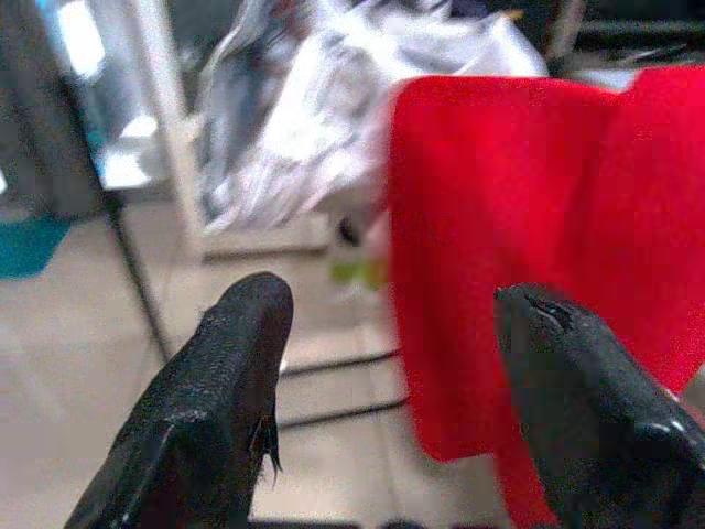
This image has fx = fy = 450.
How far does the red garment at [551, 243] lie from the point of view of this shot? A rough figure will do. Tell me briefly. Looking through the camera, the red garment at [551, 243] is about 26cm away.
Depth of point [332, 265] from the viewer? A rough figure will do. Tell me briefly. Looking through the camera, point [332, 265] is about 91cm away.
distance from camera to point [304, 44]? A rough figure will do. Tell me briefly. Looking through the camera, point [304, 44] is about 54cm away.
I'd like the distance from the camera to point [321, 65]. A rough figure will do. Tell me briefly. The distance from the camera to point [321, 65] is 54cm.
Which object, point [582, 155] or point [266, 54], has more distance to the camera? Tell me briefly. Of point [582, 155] and point [266, 54], the one with the larger depth is point [266, 54].
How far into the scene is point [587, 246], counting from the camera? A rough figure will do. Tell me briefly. Point [587, 246] appears at a camera distance of 24cm.
